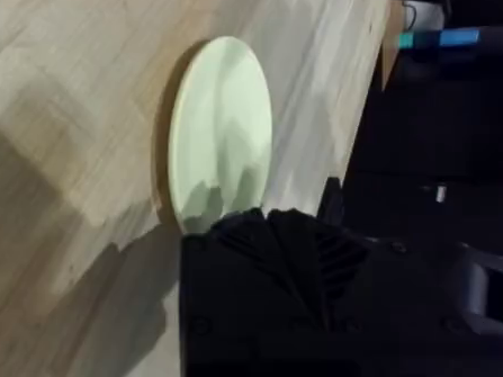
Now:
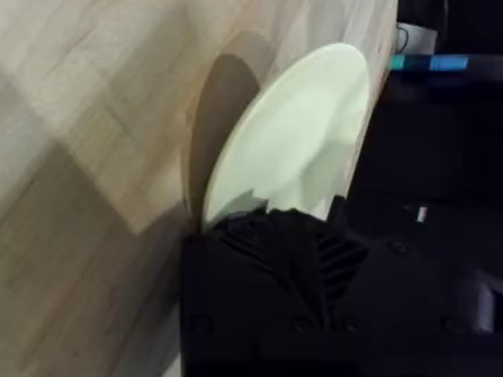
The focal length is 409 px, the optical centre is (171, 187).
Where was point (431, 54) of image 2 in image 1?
[441, 29]
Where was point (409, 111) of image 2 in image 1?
[420, 90]
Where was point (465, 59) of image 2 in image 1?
[476, 32]
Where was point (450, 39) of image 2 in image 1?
[455, 14]
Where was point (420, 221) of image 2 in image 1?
[438, 201]
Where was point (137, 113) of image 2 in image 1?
[82, 103]
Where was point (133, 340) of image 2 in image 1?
[100, 315]
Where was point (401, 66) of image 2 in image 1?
[410, 44]
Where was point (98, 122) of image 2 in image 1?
[39, 113]
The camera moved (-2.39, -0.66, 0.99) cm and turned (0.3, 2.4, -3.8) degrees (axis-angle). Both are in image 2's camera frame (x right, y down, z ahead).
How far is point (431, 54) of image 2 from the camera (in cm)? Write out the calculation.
Match in image 1: (441, 29)
Lens distortion: small
Without the rotation = (441, 29) rotated by (-0.3, -2.4, 3.8) degrees = (426, 53)
Shift in x = 426 - 431 = -5 px, too small to triangulate
Depth by eye ≈ 195.4 cm
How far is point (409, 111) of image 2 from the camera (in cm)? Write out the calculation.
Match in image 1: (420, 90)
Lens distortion: small
Without the rotation = (420, 90) rotated by (-0.3, -2.4, 3.8) degrees = (402, 110)
Shift in x = 402 - 409 = -7 px, too small to triangulate
Depth by eye ≈ 206.1 cm
